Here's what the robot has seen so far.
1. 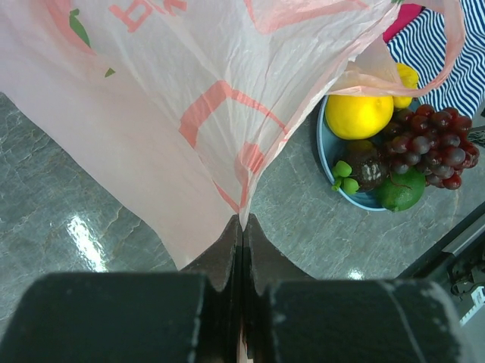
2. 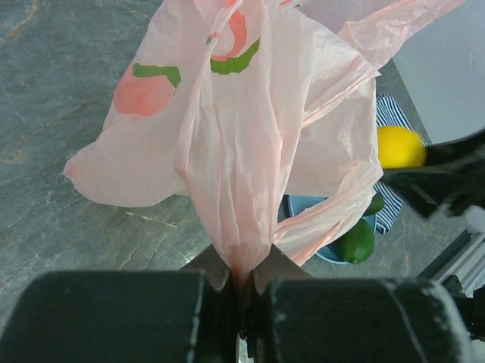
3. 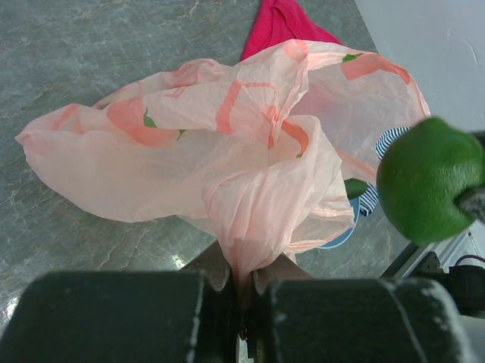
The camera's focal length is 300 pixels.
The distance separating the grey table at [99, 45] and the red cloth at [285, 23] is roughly 34.4 cm.
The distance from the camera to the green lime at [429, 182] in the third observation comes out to 17.7 cm.
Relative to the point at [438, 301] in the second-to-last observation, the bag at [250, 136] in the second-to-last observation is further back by 6.7 cm.
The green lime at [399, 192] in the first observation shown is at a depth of 36.9 cm.
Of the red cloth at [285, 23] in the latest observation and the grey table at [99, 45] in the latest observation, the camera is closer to the grey table.
